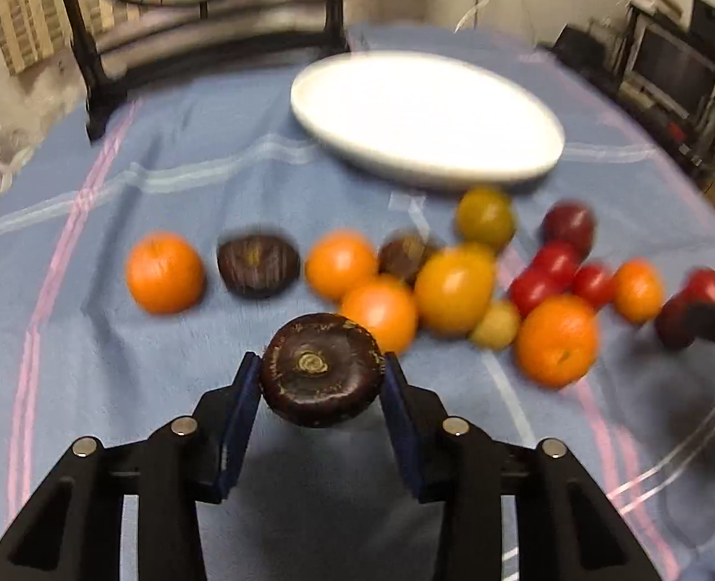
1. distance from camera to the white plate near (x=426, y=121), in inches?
It's about 11.4 inches away.
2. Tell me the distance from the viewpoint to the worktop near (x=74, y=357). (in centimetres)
Roughly 13.8 centimetres from the viewpoint.
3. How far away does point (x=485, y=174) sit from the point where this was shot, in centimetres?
Point (x=485, y=174) sits about 20.1 centimetres away.
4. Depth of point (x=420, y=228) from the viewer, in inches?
8.4 inches from the camera.
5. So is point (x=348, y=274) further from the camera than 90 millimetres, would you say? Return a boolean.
true
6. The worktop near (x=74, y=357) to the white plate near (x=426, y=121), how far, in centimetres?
Straight line: 33.5 centimetres.
